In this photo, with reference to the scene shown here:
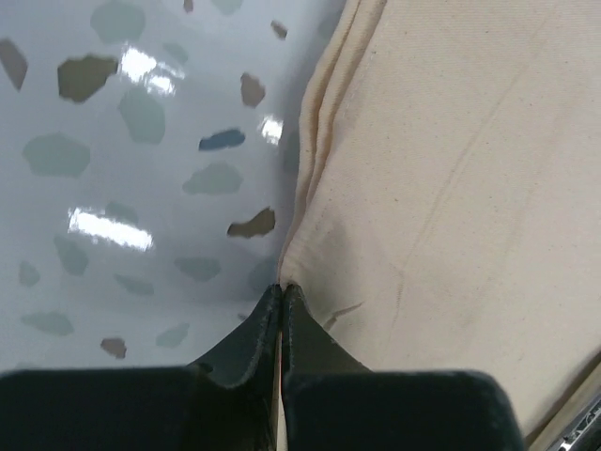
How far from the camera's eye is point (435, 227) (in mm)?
154

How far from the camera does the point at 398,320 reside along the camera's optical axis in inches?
6.51

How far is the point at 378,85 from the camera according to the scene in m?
0.130

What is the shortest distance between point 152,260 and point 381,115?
3.96 inches

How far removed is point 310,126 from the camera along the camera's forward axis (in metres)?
0.129

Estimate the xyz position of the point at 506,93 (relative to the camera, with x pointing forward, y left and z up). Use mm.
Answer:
(141, -78, 53)

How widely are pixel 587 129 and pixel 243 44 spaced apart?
5.76 inches

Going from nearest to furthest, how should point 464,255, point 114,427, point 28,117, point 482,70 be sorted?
point 114,427 → point 28,117 → point 482,70 → point 464,255

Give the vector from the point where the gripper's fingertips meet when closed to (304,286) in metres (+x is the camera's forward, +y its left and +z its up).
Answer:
(0.000, -0.007, 0.001)

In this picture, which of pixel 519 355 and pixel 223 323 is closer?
pixel 223 323

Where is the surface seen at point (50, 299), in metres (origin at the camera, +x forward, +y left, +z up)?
(0.133, 0.094, -0.026)

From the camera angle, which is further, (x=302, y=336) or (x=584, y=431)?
(x=584, y=431)

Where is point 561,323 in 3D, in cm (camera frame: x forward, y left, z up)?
(18.9, -13.3, -5.0)

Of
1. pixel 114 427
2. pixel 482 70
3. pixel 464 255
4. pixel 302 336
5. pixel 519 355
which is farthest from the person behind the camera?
pixel 519 355

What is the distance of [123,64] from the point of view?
11.5 cm

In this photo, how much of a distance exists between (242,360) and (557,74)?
0.159 meters

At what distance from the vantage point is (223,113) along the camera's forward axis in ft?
0.413

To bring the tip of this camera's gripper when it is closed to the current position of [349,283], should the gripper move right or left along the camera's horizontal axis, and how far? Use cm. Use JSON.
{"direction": "right", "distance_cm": 2.6}

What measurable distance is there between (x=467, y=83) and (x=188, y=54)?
3.96 inches

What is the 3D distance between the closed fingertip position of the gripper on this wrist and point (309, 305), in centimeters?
1.3

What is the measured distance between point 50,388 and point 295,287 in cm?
10.6

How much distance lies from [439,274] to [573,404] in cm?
13.2

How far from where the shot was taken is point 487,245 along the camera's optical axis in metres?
0.163

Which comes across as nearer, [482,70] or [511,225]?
[482,70]

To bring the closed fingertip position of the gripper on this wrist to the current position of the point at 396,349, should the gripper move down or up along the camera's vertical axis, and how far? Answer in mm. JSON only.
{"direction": "down", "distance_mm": 32}

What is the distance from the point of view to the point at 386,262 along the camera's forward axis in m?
0.154

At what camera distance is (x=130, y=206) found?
12.9 cm
